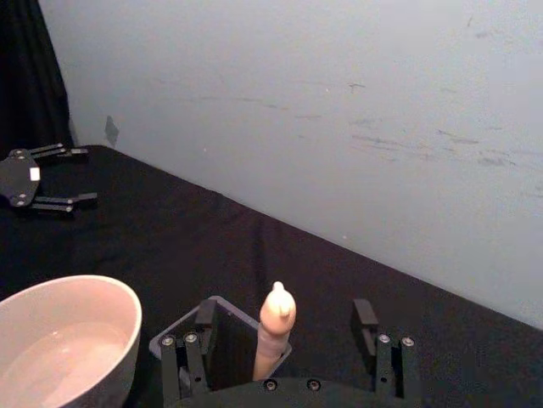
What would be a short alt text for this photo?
Robot gripper over a black-covered table with a bowl
Would you say the spot at column 467, row 88 lies more than 20 cm from where the camera is? (yes/no)
yes
The point at column 277, row 319 is how far from the camera? Round it. Tell me briefly.
Around 16 cm.
Where along the depth axis is the spot at column 384, row 90, counting from the camera? Round it. Tell me briefly.
Close to 37 cm.
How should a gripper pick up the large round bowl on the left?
Grip it gently by the rim and keep it level while lifting.
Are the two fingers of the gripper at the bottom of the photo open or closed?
Open, spread apart
Check: the spot at column 507, row 231 nearer than 20 cm to camera? (yes/no)
no
